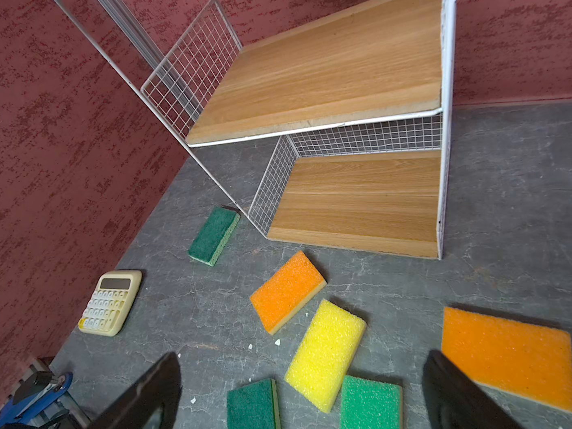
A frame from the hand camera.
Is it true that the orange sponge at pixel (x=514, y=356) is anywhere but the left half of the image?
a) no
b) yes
b

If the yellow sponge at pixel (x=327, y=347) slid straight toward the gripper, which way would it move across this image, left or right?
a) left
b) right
a

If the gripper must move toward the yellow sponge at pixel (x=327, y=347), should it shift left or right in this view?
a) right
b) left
a

